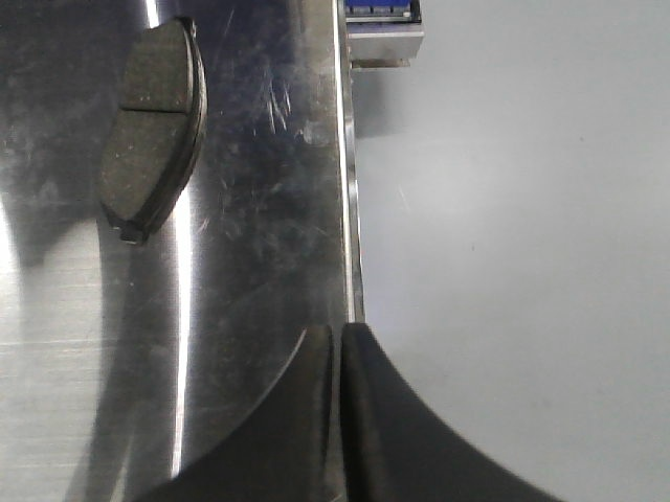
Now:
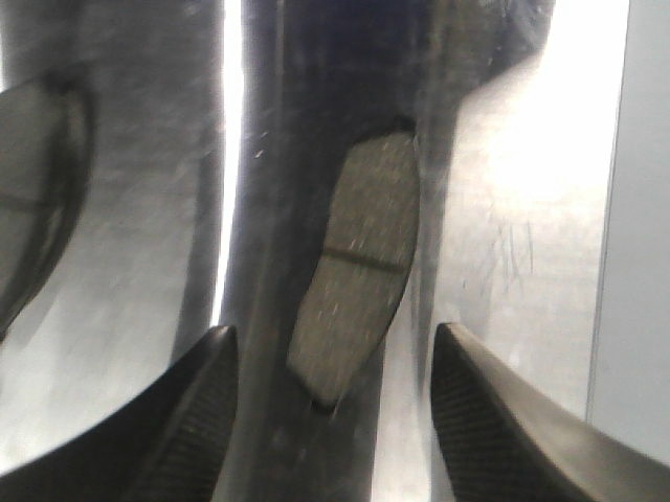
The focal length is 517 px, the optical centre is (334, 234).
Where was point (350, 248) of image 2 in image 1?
[141, 105]
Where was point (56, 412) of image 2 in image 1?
out of view
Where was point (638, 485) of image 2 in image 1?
on the gripper
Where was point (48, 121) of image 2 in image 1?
out of view
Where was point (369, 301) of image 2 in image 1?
[159, 142]
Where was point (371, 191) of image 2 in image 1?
[155, 60]
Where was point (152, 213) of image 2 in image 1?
out of view
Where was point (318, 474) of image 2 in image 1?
[132, 308]
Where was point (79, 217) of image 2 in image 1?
out of view
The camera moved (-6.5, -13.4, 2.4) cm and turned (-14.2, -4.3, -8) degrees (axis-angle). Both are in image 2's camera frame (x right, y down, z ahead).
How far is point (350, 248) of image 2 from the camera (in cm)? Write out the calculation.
Same point in image 1: (141, 105)
Lens distortion: small
With the camera's turn undone = (141, 105) rotated by (14.2, 4.3, 8) degrees = (197, -64)
Parallax in y = -64 - 248 = -312 px
Pixels from centre = -64 - 234 = -298 px
Depth = (focal length · move down - pixels from centre · move ahead) / parallax = (517 · (-13.4) - (-298) · 2.4) / (-312) = (-6927.8 - (-715.2)) / (-312) = -6212.6 / (-312) = 19.9 cm
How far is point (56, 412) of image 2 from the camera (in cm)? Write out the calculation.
Same point in image 1: out of view, so can't triangulate
Depth by eye ≈ 22.7 cm
